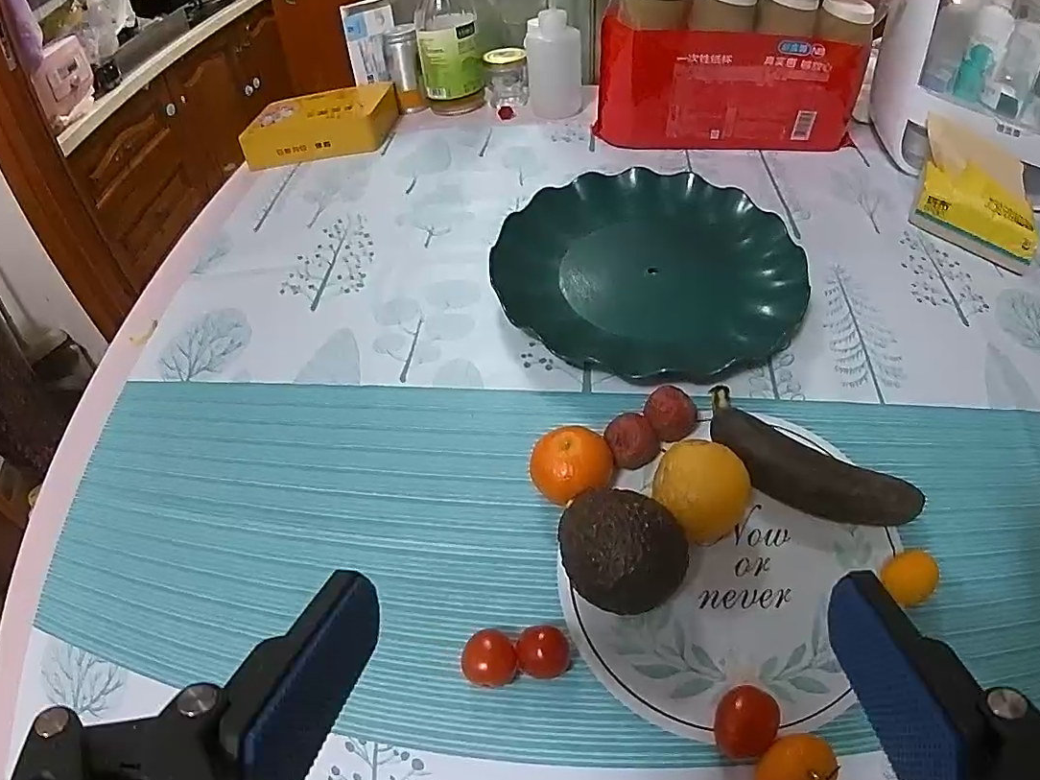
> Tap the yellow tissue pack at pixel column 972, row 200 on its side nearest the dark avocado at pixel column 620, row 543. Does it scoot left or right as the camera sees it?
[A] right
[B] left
[A]
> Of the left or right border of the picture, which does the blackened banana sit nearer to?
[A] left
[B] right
[B]
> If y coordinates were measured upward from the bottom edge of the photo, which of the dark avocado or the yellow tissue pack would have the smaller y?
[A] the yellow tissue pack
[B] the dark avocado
[B]
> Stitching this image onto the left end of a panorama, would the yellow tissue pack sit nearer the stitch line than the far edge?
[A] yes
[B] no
[A]
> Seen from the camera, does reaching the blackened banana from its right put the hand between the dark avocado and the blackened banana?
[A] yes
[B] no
[B]
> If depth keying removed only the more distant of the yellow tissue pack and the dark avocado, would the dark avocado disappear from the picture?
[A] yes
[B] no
[B]
